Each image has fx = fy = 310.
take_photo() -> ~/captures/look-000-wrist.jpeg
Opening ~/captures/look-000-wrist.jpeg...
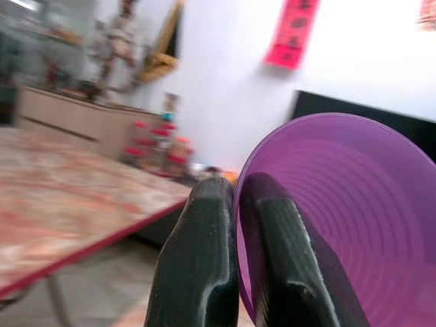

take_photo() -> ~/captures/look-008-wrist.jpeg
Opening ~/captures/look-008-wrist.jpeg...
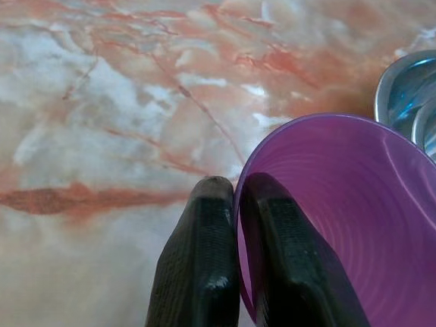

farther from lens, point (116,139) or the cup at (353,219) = Point (116,139).
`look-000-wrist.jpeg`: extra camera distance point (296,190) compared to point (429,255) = 3 cm.
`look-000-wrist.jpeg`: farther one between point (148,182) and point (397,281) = Point (148,182).
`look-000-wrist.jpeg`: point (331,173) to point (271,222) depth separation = 6 cm.
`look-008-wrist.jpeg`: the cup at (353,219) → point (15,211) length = 17 cm.
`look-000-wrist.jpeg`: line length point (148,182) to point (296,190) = 94 cm.
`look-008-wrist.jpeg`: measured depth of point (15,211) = 16 cm.
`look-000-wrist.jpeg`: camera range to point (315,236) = 7 cm.
